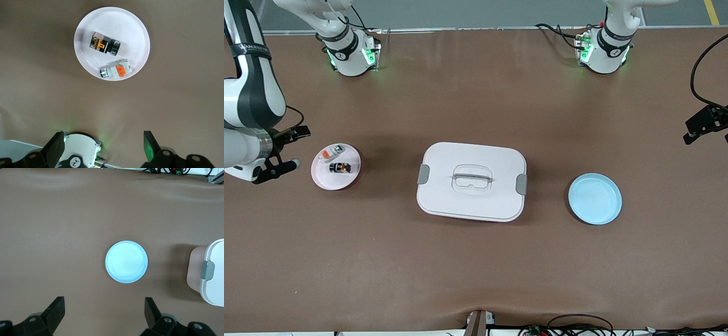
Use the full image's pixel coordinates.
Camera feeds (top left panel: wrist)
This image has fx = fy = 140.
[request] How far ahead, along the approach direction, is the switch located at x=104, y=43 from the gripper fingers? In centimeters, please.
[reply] Approx. 15.7 centimeters.
